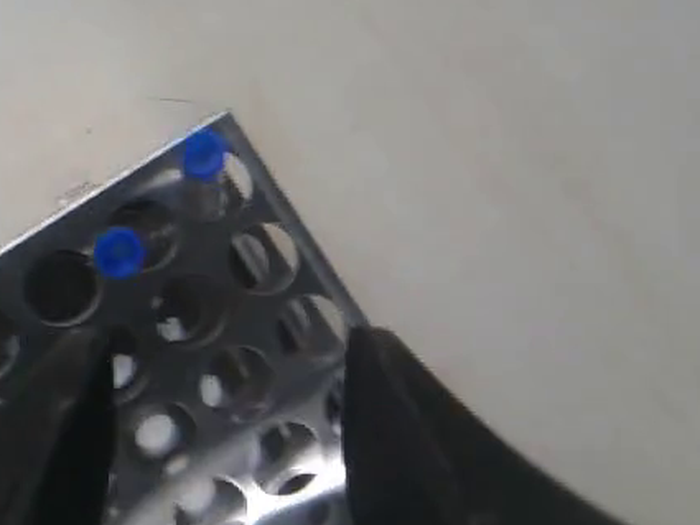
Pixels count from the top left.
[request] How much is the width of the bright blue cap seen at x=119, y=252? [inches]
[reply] 0.5 in
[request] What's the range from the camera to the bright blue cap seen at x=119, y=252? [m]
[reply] 0.194 m
